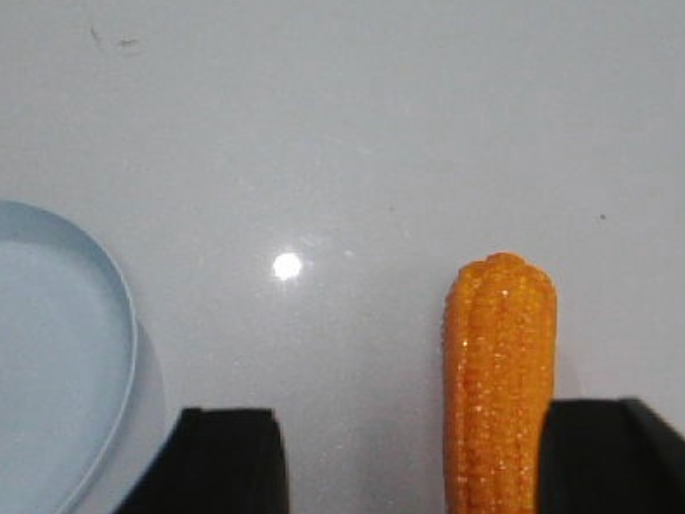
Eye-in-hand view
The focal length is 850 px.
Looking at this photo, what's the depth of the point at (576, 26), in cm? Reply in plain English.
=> Estimated at 45.5 centimetres.
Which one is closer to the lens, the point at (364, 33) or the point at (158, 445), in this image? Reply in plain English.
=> Should be the point at (158, 445).
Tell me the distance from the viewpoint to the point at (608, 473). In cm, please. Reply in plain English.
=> It's about 10.0 centimetres away.
